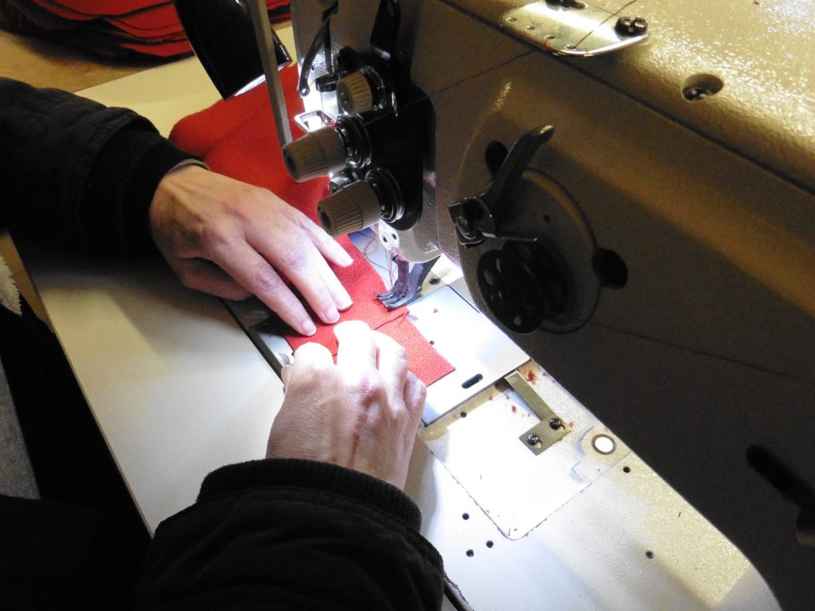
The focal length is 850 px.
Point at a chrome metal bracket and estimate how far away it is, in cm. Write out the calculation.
Pixel: (543, 412)
Endpoints: (516, 371), (550, 445)
Size in pixels = √((550 − 516)² + (445 − 371)²) = 81 px
Real size ≈ 4.2 cm
Distance = focal length × real size ÷ size in pixels = 850 × 4.2 ÷ 81 = 44.1 cm
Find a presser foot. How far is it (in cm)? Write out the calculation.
Pixel: (406, 283)
Endpoints: (384, 306), (437, 257)
Size in pixels = √((437 − 384)² + (306 − 257)²) = 72 px
Real size ≈ 4.0 cm
Distance = focal length × real size ÷ size in pixels = 850 × 4.0 ÷ 72 = 47.2 cm
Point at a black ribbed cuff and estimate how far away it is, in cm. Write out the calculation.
Pixel: (313, 481)
Endpoints: (209, 473), (418, 507)
Size in pixels = √((418 − 209)² + (507 − 473)²) = 212 px
Real size ≈ 9.0 cm
Distance = focal length × real size ÷ size in pixels = 850 × 9.0 ÷ 212 = 36.1 cm
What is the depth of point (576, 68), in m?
0.305
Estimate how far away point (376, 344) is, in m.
0.453
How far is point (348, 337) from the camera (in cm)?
45.4
